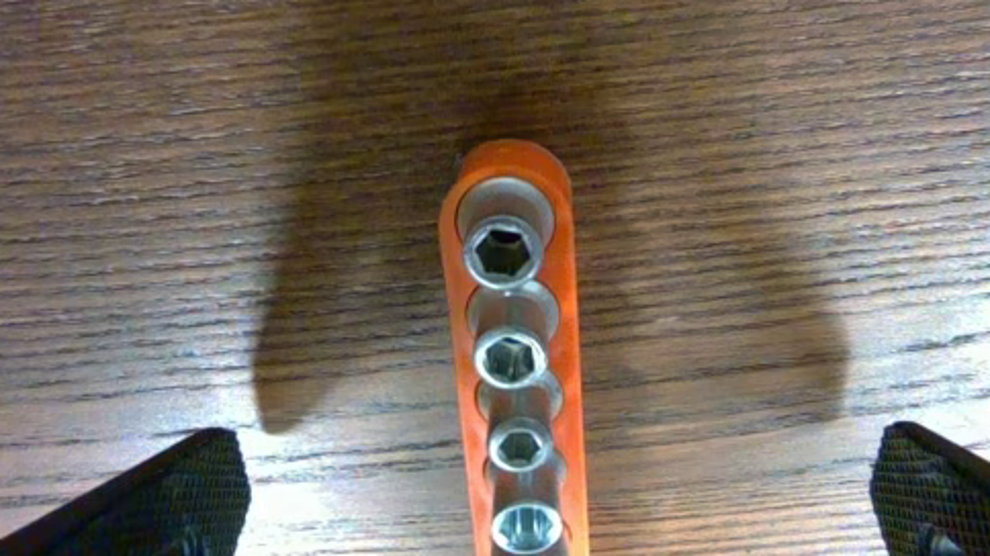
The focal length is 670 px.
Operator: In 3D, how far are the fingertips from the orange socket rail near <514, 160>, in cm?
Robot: 4.5
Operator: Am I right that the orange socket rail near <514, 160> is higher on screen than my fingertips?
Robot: yes
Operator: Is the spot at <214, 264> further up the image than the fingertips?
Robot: yes
